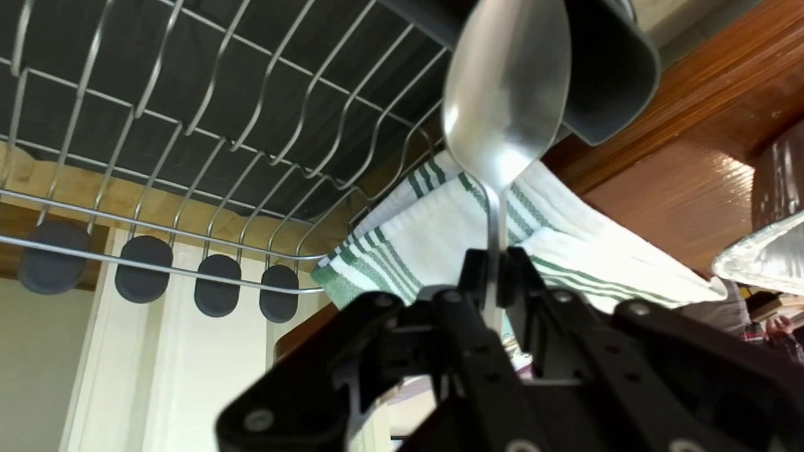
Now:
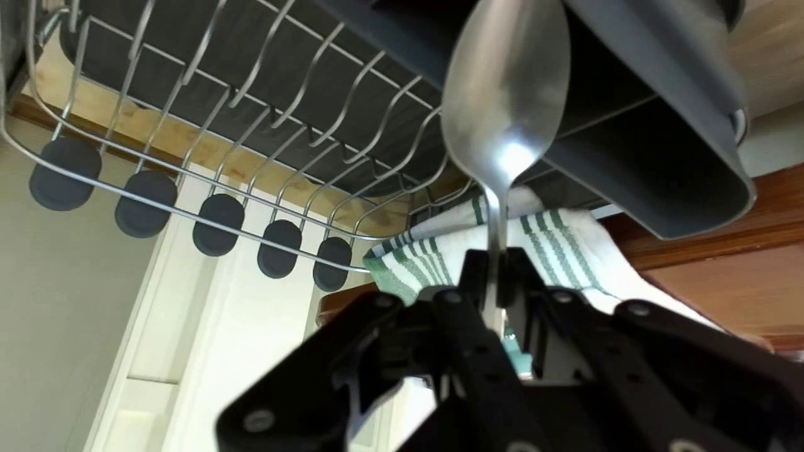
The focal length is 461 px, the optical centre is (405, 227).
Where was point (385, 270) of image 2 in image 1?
[336, 276]
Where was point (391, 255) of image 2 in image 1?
[338, 258]
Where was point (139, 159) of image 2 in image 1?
[40, 212]
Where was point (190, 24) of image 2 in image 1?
[77, 35]
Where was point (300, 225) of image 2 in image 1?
[237, 257]
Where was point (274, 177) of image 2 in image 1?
[199, 213]
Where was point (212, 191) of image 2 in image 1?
[132, 233]
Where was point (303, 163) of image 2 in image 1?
[228, 187]
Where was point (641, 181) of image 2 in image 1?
hidden
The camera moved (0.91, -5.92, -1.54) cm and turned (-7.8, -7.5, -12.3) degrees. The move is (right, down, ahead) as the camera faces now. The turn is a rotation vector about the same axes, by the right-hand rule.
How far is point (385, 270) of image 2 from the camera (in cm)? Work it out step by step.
In image 1: (336, 276)
Lens distortion: small
With the camera's turn undone = (336, 276) rotated by (7.8, 7.5, 12.3) degrees = (395, 204)
Shift in y = 204 - 270 = -66 px
Pixels from centre = 204 - 227 = -23 px
Depth = (focal length * move down - pixels from centre * move ahead) / shift = (461 * (-5.92) - (-23) * (-1.54)) / (-66) = (-2729.12 - 35.42) / (-66) = -2764.54 / (-66) = 41.9 cm
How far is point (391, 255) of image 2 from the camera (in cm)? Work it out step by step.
In image 1: (338, 258)
Lens distortion: small
With the camera's turn undone = (338, 258) rotated by (7.8, 7.5, 12.3) degrees = (400, 187)
Shift in y = 187 - 255 = -68 px
Pixels from centre = 187 - 227 = -40 px
Depth = (focal length * move down - pixels from centre * move ahead) / shift = (461 * (-5.92) - (-40) * (-1.54)) / (-68) = (-2729.12 - 61.6) / (-68) = -2790.72 / (-68) = 41.0 cm
